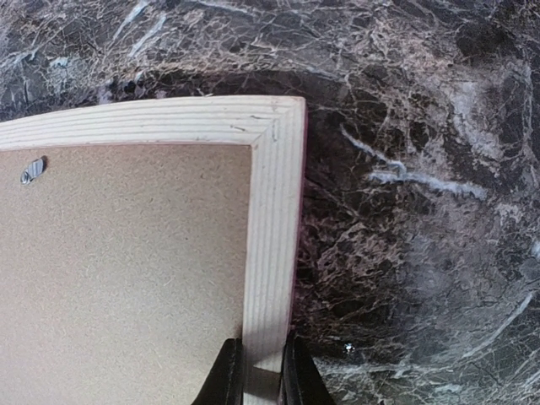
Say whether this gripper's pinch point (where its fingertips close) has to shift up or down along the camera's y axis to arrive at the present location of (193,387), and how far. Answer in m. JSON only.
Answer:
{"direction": "down", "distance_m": 0.030}

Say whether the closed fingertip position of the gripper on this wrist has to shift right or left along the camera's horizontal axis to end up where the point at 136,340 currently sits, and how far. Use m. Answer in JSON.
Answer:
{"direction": "left", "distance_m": 0.057}

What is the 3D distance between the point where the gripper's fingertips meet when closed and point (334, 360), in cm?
3.2

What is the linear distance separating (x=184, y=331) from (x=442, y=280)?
10.2cm

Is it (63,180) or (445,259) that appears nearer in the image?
(445,259)

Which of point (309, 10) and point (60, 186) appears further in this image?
point (60, 186)

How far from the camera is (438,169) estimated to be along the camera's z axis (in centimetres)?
8.8

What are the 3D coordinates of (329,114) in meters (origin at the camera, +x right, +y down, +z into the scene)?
(0.023, -0.030, 0.093)

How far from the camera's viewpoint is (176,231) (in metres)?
0.104

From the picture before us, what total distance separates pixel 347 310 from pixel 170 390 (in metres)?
0.089

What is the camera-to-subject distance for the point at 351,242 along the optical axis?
96mm

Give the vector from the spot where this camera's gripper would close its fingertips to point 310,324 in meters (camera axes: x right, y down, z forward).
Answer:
(0.018, -0.006, 0.008)

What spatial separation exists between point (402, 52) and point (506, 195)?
0.218ft

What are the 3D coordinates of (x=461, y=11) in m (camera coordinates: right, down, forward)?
(0.079, -0.076, 0.078)

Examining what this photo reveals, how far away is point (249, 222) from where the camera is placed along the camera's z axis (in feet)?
0.304

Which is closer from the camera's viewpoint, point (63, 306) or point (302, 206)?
point (302, 206)

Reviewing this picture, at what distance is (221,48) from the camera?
0.098 meters

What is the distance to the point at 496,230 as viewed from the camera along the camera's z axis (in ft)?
0.279

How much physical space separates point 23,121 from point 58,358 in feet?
0.443

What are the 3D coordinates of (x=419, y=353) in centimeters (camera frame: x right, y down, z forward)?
(6.4, 6.2, 9.5)

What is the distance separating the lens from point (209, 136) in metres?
0.088

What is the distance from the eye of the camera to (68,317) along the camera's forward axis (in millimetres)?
119

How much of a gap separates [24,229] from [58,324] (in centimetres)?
5.5

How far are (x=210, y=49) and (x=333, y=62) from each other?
0.151 feet

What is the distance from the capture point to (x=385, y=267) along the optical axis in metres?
0.095
